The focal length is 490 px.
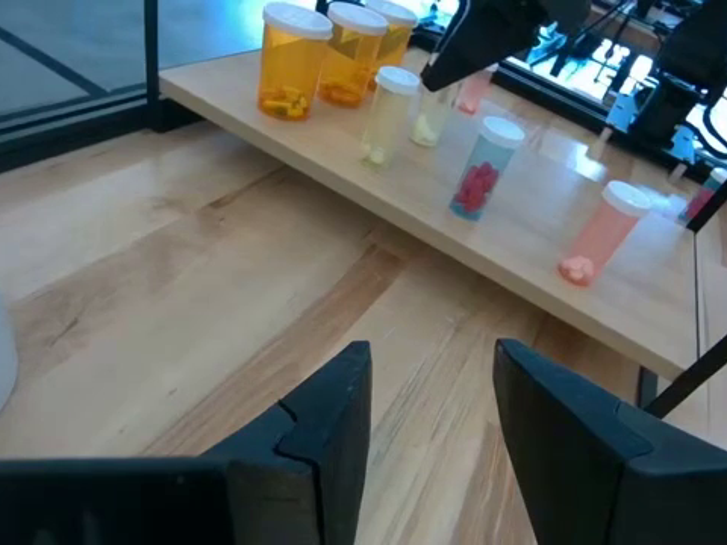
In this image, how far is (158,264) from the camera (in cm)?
27.1

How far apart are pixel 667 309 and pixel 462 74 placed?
0.653ft

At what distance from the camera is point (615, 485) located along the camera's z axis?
5.8cm

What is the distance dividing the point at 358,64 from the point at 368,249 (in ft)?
0.476

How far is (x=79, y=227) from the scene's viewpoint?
0.902 feet

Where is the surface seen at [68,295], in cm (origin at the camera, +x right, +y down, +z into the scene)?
(-14.1, 1.1, 24.1)

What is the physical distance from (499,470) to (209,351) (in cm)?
14.9

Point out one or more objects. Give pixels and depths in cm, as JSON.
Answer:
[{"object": "purple bottle", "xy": [482, 159], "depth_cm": 28.7}]

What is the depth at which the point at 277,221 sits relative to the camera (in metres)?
0.324

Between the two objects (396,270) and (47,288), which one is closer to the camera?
(47,288)

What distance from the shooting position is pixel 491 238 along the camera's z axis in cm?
30.2

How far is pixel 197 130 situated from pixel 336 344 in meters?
0.218

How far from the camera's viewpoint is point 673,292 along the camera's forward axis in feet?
1.025

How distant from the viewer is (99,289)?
0.816 ft

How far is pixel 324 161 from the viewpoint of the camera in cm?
31.6

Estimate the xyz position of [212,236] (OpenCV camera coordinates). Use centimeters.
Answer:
(-9.0, -2.1, 29.8)

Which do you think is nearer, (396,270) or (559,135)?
(396,270)

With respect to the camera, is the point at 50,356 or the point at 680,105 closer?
the point at 50,356
